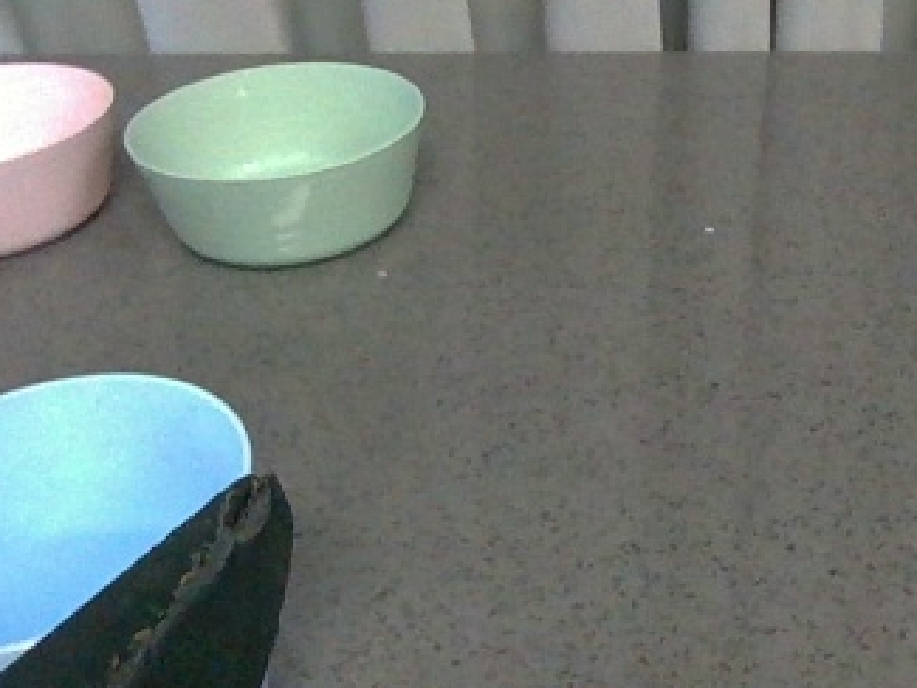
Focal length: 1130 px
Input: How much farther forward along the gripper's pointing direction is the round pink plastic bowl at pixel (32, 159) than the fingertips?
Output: 303 mm
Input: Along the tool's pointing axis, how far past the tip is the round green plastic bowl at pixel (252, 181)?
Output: 277 mm
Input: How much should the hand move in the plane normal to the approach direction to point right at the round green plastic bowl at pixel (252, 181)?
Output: 138 mm left, 109 mm down
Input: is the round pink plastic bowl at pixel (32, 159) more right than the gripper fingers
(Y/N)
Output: N
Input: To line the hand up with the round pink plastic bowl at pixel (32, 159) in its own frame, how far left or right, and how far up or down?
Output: 230 mm left, 113 mm down
